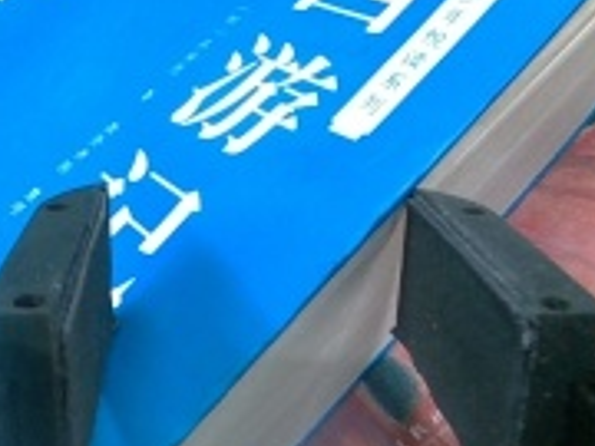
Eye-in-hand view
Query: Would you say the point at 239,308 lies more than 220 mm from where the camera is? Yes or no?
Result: No
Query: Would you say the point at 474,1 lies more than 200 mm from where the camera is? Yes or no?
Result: No
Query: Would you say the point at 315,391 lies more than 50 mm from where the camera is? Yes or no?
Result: Yes
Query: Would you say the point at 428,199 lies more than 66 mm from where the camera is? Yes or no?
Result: Yes
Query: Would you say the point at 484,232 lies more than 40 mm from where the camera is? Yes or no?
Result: Yes
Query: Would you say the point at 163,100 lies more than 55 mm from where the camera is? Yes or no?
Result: Yes
